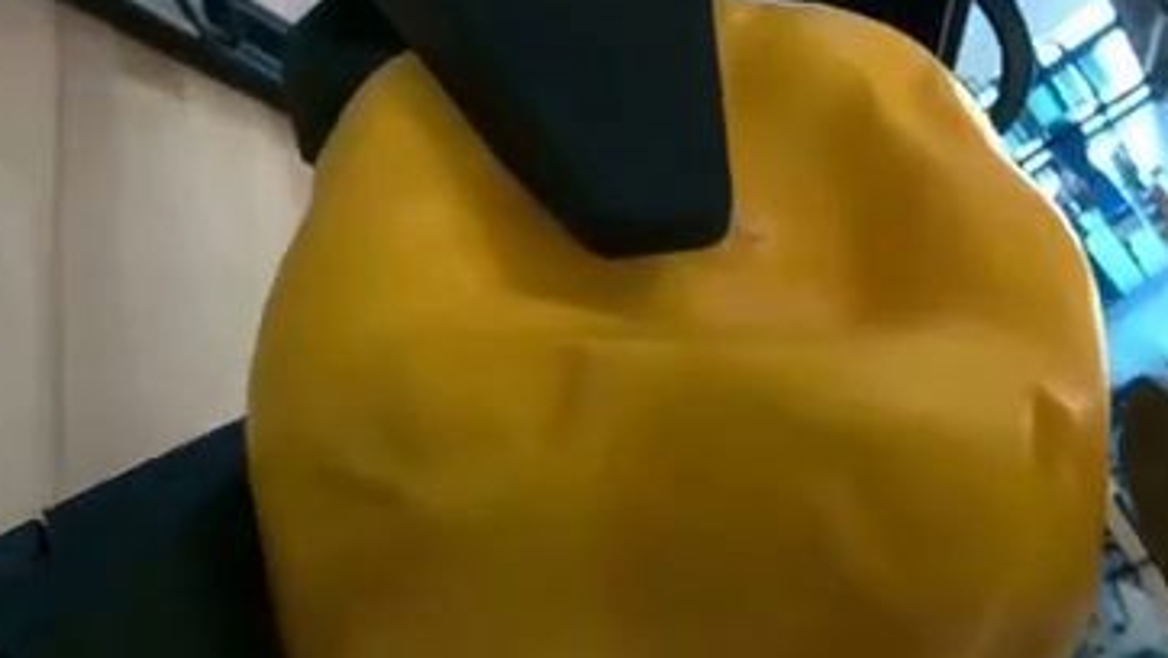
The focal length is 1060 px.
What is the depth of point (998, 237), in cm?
8.3
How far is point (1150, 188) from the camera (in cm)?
449.5
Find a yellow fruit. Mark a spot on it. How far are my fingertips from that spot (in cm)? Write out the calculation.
Where the fingertips would meet: pixel (772, 434), depth ≈ 10.9 cm
Yellow fruit: pixel (679, 495), depth ≈ 7.6 cm
Forward = object depth - fingertip depth = 7.6 - 10.9 = -3.3 cm
Right of the fingertips ≈ -1.0 cm
Down from the fingertips ≈ -0.1 cm
Distance = √(forward² + right² + down²) = √((-3.3)² + (-1.0)² + (-0.1)²) = 3.4 cm
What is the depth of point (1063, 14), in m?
4.435
